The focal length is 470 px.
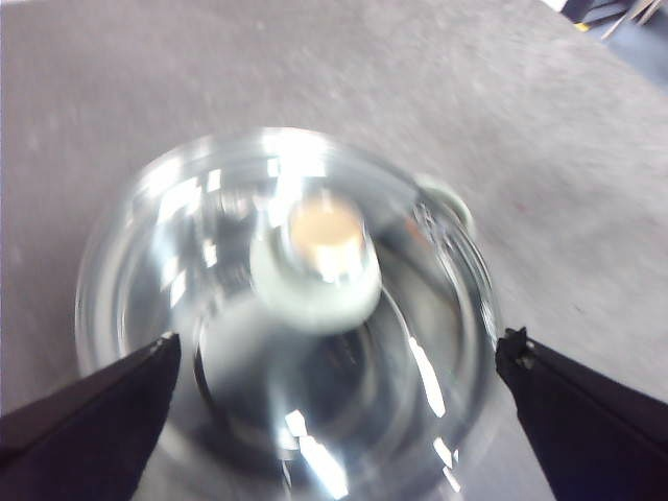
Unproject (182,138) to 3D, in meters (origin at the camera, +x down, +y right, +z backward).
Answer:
(-0.119, -0.168, -0.500)

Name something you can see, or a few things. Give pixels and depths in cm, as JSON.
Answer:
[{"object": "round green knob", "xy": [318, 262], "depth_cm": 22.4}]

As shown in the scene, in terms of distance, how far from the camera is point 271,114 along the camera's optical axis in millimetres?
552

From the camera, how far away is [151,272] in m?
0.285

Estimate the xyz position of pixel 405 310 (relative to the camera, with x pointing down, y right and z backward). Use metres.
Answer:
(0.047, 0.050, -0.372)

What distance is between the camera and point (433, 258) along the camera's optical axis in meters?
0.326

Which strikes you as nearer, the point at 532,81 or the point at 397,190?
the point at 397,190

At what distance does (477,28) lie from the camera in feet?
2.552

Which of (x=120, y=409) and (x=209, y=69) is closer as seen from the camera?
(x=120, y=409)

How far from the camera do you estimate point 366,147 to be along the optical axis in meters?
0.560

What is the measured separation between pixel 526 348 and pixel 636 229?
22.54 inches

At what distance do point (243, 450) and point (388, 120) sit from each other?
42.4 centimetres

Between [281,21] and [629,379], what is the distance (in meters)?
0.607

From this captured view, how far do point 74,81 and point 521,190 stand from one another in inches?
20.54

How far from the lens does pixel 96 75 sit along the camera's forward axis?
0.522 meters

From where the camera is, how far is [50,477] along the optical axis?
8.0 centimetres

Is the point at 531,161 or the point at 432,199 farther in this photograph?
the point at 531,161

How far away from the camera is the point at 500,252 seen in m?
0.519
